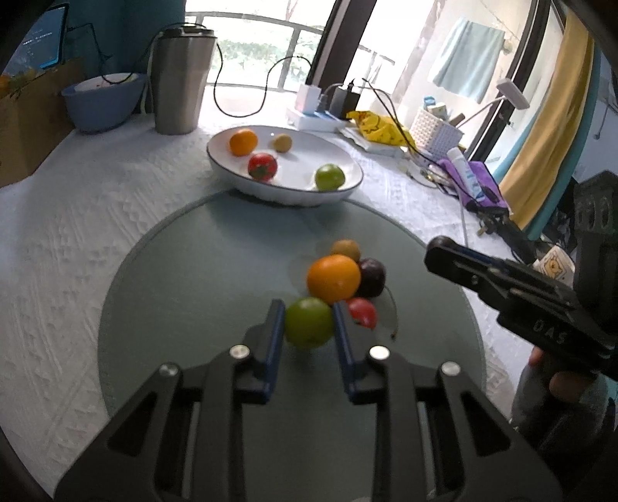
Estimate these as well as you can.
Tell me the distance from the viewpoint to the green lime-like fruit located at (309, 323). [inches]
4.6 in
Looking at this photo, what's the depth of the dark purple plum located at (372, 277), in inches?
6.4 in
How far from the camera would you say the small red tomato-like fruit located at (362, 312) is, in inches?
5.3 in
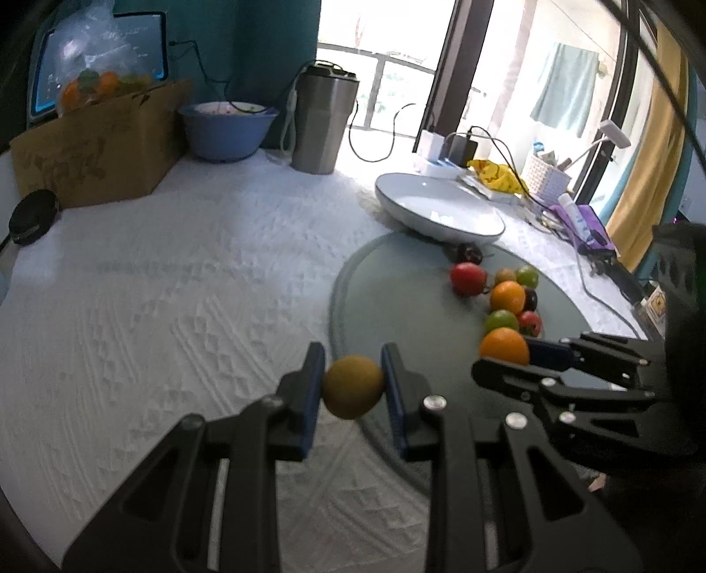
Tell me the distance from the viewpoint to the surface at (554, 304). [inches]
10.0 in
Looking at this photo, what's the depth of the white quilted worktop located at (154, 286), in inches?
6.6 in
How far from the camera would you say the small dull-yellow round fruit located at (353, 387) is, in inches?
3.9 in
